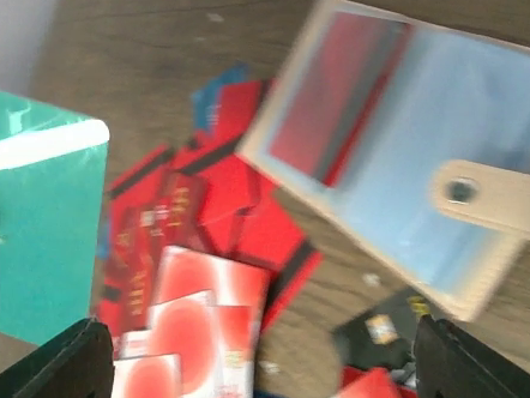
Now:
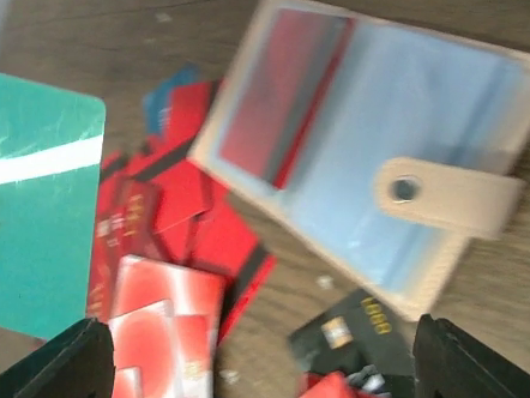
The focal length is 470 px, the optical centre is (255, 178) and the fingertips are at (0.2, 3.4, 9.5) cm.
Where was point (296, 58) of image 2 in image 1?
[351, 60]
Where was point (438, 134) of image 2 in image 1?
[497, 138]
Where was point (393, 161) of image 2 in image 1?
[450, 163]
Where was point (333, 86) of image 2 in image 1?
[389, 89]
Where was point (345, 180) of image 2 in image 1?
[399, 180]
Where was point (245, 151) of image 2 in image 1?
[294, 149]
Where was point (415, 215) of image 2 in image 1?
[470, 216]
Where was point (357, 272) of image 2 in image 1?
[406, 271]
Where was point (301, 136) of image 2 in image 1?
[354, 136]
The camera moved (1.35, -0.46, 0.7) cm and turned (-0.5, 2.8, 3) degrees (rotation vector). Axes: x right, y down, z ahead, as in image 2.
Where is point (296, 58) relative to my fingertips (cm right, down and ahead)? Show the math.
Same point in image 1: (351, 60)
Lens distortion: small
With the camera's turn undone = (351, 60) rotated by (0.5, -2.8, -3) degrees = (321, 52)
Parallax in x = 321 - 296 = 25 px
Pixels from centre = 321 - 255 = 66 px
Depth = (focal length × move right - pixels from centre × move ahead) / parallax = (470 × 1.35 - 66 × 0.7) / 25 = (634.5 - 46.2) / 25 = 588.3 / 25 = 23.5 cm
Right of the camera = (x - centre x) × depth / focal length = (296 - 255) × 23.5 / 470 = 2.0 cm
Down from the camera = (y - centre y) × depth / focal length = (58 - 178) × 23.5 / 470 = -6.0 cm
Offset = (right, down, depth) - fingertips = (2.0, -6.0, 23.5) - (0.2, 3.4, 9.5) = (1.8, -9.4, 14.0) cm
If I closed now, would that point be between the fingertips? no
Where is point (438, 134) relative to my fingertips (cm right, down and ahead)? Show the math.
Same point in image 1: (497, 138)
Lens distortion: small
With the camera's turn undone = (497, 138) rotated by (0.5, -2.8, -3) degrees = (466, 123)
Parallax in x = 466 - 438 = 28 px
Pixels from centre = 466 - 255 = 211 px
Depth = (focal length × move right - pixels from centre × move ahead) / parallax = (470 × 1.35 - 211 × 0.7) / 28 = (634.5 - 147.7) / 28 = 486.8 / 28 = 17.4 cm
Right of the camera = (x - centre x) × depth / focal length = (438 - 255) × 17.4 / 470 = 6.8 cm
Down from the camera = (y - centre y) × depth / focal length = (134 - 178) × 17.4 / 470 = -1.6 cm
Offset = (right, down, depth) - fingertips = (6.8, -1.6, 17.4) - (0.2, 3.4, 9.5) = (6.6, -5.0, 7.9) cm
If I closed now, would that point be between the fingertips? no
